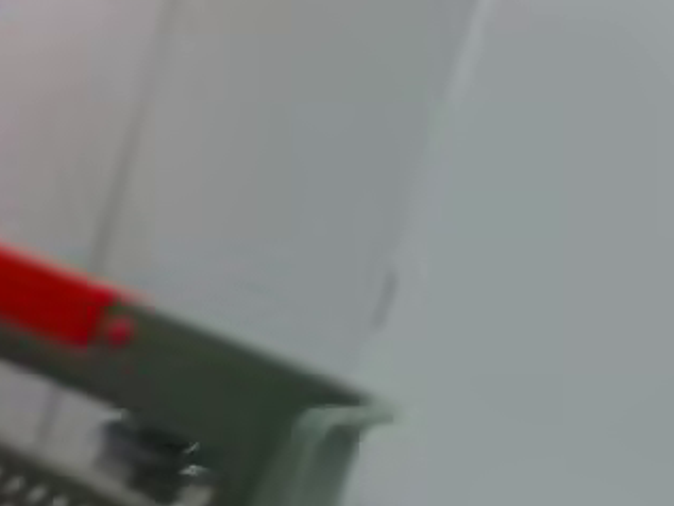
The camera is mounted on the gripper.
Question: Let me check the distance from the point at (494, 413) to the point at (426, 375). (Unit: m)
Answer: 0.063 metres.

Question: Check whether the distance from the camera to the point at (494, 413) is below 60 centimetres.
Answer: No.

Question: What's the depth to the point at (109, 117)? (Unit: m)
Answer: 0.645 metres.

